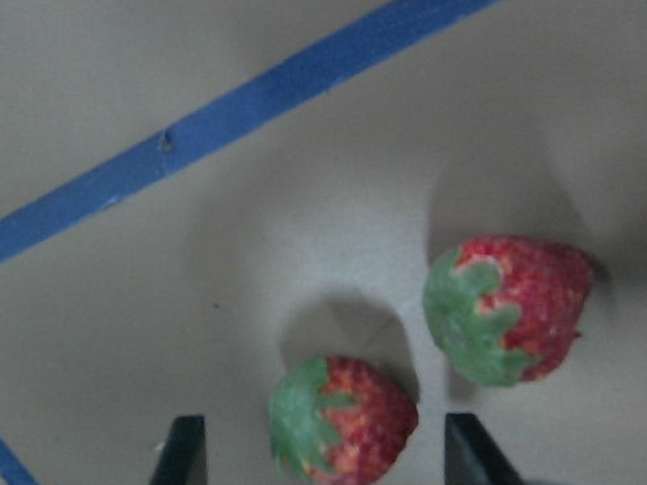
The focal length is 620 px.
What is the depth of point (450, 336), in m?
0.13
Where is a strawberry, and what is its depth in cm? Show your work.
Position in the image: (342, 421)
Edges: (277, 386), (395, 459)
Size in the image = sqrt((395 - 277)^2 + (459 - 386)^2) = 139 px
Real size ≈ 3.2 cm
Depth = focal length * real size / size in the image = 620 * 3.2 / 139 = 14.3 cm
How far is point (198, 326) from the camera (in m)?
0.16
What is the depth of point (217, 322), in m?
0.16
